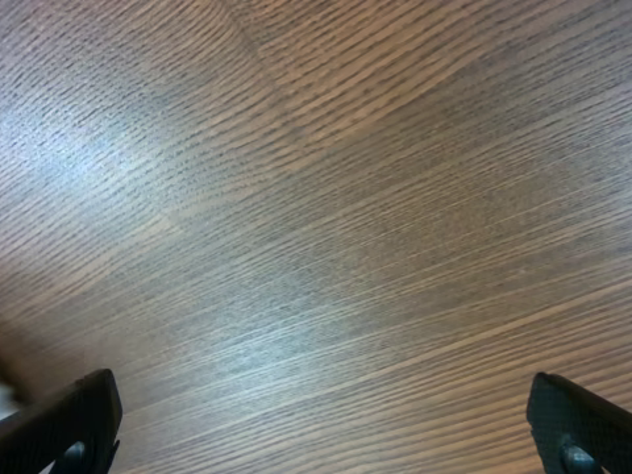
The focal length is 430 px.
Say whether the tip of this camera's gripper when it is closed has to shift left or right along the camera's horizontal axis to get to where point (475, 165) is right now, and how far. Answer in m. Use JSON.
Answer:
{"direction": "right", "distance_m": 0.061}

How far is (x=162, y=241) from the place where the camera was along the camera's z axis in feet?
0.672

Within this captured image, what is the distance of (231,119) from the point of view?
172 millimetres

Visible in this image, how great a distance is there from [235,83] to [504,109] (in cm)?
10.3

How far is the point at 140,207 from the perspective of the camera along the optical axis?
7.77 inches

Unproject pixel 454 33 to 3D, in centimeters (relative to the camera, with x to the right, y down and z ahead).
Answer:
(4.9, -7.2, 14.7)

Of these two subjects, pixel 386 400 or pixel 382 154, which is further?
pixel 386 400

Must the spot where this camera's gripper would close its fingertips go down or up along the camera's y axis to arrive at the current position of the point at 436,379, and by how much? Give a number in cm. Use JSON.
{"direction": "down", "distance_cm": 4.3}

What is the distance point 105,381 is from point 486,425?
223mm

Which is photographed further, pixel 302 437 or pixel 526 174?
pixel 302 437

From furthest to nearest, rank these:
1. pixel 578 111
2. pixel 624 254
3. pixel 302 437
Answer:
pixel 302 437 → pixel 624 254 → pixel 578 111

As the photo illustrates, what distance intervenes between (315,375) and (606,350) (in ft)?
0.494

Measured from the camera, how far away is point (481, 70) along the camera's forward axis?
0.152 metres

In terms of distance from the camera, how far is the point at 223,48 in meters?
0.159

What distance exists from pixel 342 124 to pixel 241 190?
53 millimetres

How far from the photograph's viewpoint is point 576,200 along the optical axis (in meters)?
0.171

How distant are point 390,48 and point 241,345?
16.4cm

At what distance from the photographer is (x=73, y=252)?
214 mm

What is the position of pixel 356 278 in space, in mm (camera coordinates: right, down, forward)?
(19, 20, 203)

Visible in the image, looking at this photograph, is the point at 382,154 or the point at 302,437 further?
the point at 302,437

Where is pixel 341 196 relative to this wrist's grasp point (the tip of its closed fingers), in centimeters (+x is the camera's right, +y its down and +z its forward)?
(0.8, -5.2, 8.8)

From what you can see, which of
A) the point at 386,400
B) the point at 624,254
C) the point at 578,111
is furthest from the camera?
the point at 386,400

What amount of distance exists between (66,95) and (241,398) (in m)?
0.181

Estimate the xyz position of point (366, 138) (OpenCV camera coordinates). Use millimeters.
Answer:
(20, -39, 169)

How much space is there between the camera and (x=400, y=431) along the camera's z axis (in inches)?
9.96

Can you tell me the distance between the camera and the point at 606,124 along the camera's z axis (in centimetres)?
15.6

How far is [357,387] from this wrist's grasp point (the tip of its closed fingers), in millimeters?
154
